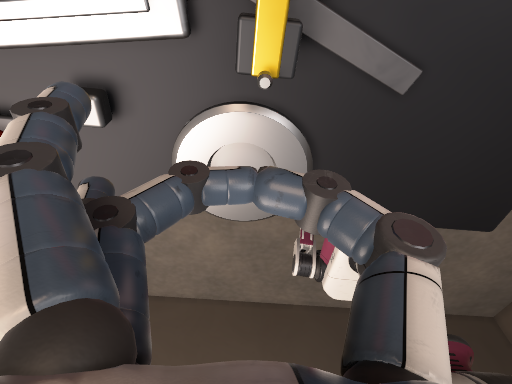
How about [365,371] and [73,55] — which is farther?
[73,55]

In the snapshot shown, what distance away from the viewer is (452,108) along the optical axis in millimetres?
418

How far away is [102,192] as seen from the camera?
0.437ft

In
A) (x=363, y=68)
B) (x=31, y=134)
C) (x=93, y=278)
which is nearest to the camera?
(x=93, y=278)

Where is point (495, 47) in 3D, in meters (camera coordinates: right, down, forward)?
(0.311, -0.188, 0.367)

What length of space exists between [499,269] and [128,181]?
2.339m

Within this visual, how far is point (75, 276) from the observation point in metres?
0.045

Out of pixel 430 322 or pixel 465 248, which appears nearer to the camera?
pixel 430 322

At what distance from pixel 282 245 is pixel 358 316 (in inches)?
66.78

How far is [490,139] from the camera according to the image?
44.9 centimetres

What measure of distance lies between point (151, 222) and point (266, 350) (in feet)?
6.794

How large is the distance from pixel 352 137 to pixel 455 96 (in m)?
0.150

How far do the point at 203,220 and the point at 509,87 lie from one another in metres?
1.415

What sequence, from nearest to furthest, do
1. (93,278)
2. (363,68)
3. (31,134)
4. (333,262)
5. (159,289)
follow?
(93,278) < (31,134) < (363,68) < (333,262) < (159,289)

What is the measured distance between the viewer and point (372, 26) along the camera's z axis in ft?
1.161

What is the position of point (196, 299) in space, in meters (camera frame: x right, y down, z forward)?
(-0.446, 0.805, 2.114)

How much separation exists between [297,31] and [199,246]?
5.214 feet

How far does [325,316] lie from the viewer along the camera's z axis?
2.106 m

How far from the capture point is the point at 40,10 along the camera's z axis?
0.324 metres

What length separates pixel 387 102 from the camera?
16.29 inches

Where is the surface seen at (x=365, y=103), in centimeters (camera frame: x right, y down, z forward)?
(16.1, -13.0, 41.5)

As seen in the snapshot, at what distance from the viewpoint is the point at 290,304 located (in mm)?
2155
